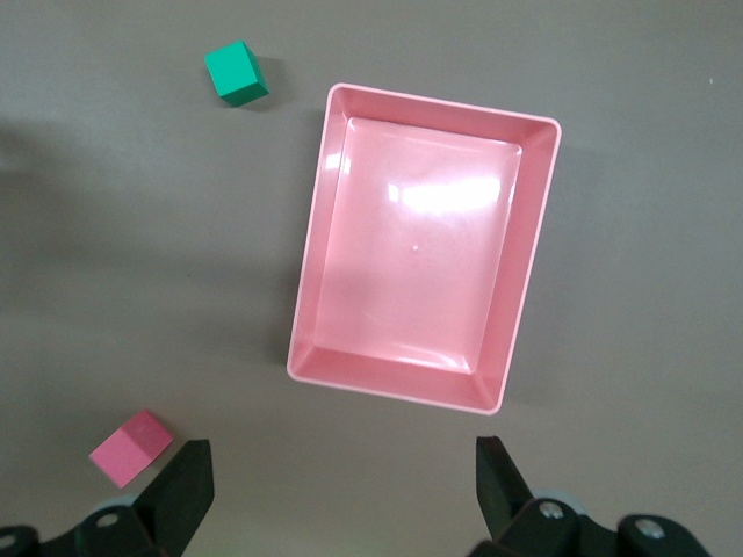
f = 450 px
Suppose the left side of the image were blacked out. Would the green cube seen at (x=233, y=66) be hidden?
Yes.
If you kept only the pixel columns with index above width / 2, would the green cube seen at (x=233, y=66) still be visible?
No.
